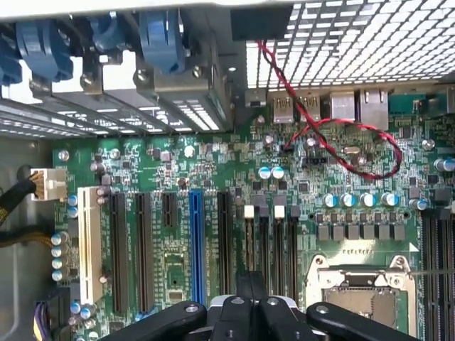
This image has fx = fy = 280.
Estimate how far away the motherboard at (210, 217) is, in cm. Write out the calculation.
True size: about 28.0 cm
Edge pixels: (55, 218), (445, 216)
Apparent size = sqrt((445 - 55)^2 + (218 - 216)^2) = 390 px
Depth = focal length * true size / apparent size = 280 * 28.0 / 390 = 20.1 cm
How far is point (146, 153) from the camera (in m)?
0.214
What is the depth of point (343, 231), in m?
0.198
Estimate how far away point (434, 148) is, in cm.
19.7
